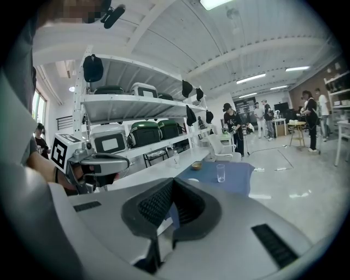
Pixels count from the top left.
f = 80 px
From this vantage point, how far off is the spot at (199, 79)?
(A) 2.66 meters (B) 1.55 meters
(A) 2.66 meters

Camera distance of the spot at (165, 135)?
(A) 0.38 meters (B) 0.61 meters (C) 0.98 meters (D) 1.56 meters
(C) 0.98 meters

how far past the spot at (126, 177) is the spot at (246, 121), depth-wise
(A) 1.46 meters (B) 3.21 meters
(B) 3.21 meters

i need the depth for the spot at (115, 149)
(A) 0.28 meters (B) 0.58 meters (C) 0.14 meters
(B) 0.58 meters

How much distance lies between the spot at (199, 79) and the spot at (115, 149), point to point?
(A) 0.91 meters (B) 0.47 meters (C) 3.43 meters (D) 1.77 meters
(C) 3.43 meters

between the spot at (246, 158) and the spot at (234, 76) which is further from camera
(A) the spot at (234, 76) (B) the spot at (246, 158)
(A) the spot at (234, 76)

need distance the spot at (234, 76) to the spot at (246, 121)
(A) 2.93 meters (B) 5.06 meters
(A) 2.93 meters

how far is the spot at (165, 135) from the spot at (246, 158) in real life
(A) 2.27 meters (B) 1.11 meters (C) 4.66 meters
(A) 2.27 meters

